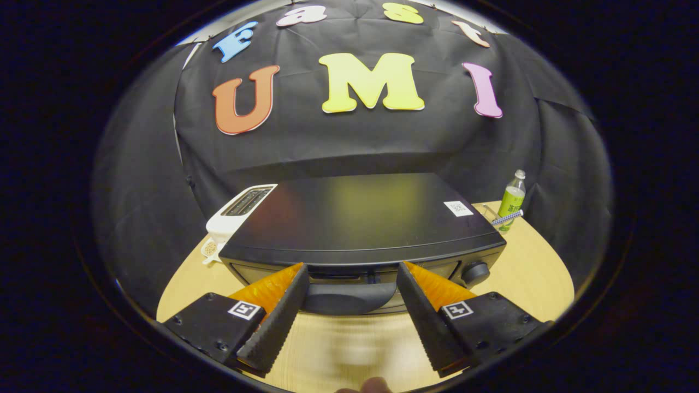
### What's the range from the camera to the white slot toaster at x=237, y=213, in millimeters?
~285 mm

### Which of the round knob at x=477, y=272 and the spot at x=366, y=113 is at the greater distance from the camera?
The spot at x=366, y=113

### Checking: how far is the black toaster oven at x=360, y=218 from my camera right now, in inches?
~7.7 in

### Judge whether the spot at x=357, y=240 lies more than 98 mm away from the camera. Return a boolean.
True

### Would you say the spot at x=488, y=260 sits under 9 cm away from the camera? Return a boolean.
False

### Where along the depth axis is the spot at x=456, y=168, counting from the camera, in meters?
~0.569 m

